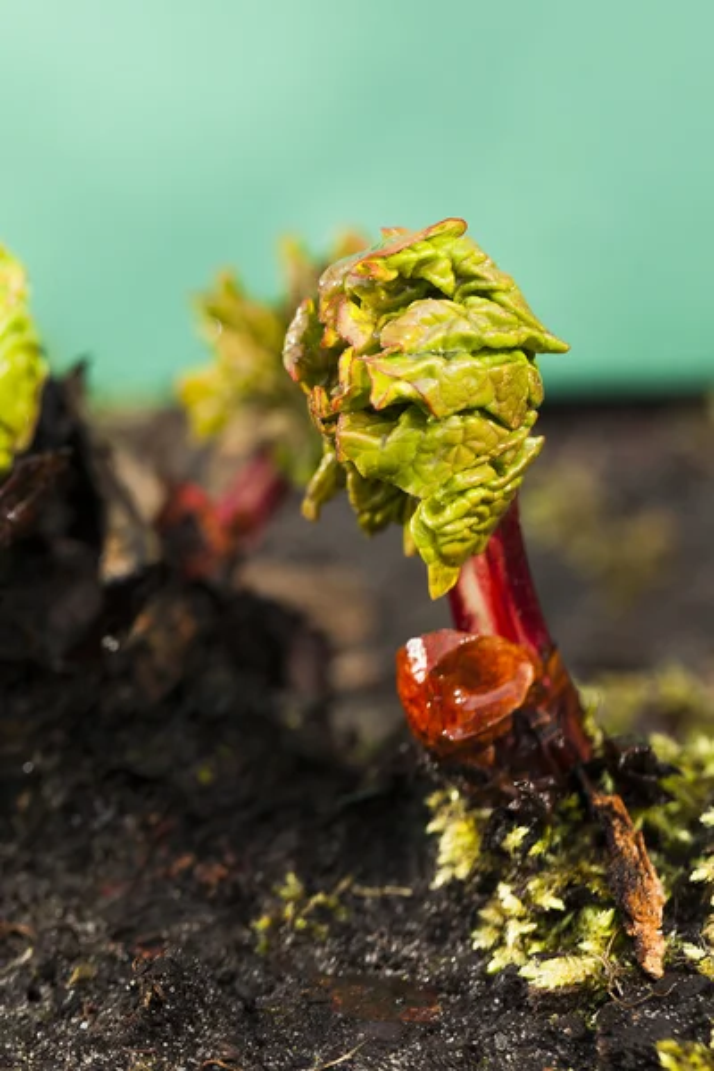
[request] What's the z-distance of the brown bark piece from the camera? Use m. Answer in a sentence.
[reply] The brown bark piece is at a depth of 0.25 m.
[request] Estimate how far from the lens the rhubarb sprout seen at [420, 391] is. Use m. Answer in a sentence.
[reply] The range from the camera to the rhubarb sprout seen at [420, 391] is 0.23 m.
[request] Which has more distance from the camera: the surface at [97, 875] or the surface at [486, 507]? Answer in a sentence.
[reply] When the surface at [486, 507] and the surface at [97, 875] are compared by camera distance, the farther is the surface at [97, 875].
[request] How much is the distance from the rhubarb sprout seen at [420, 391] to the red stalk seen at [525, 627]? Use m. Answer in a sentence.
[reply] The 3D distance between the rhubarb sprout seen at [420, 391] and the red stalk seen at [525, 627] comes to 0.05 m.
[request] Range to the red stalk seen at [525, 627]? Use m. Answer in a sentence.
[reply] The red stalk seen at [525, 627] has a depth from the camera of 0.26 m.
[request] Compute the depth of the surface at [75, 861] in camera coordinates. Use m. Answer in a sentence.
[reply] The distance between the lens and the surface at [75, 861] is 0.29 m.
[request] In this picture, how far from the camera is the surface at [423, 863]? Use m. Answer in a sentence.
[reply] From where the picture was taken, the surface at [423, 863] is about 0.28 m away.
